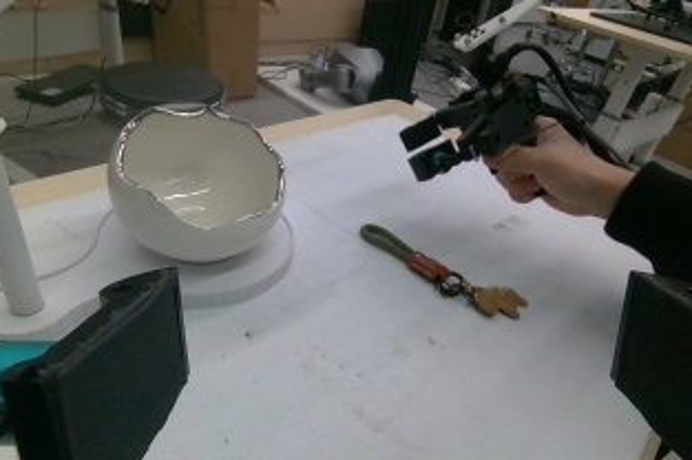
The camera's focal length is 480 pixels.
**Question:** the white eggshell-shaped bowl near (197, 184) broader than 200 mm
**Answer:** no

